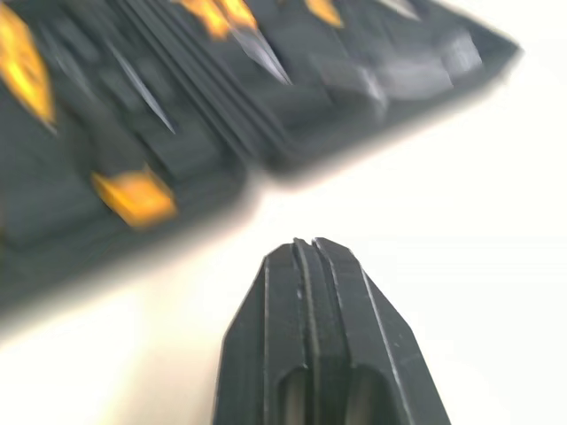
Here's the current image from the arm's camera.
Operator: Quick one: depth of the spot at (353,140)?
Robot: 18.0 cm
Operator: I want to know how far the spot at (78,213) is from the camera.
Robot: 14.2 cm
Operator: Work out how far the spot at (102,52) is from the camera's viewpoint.
Robot: 21.3 cm
Operator: Is the spot at (267,50) in excess of 10 cm from the lens?
Robot: yes
Operator: Camera-wise, the spot at (361,42) or the spot at (48,311), which is closer?
Robot: the spot at (48,311)
Operator: Give me the depth of the spot at (156,230).
Robot: 13.8 cm
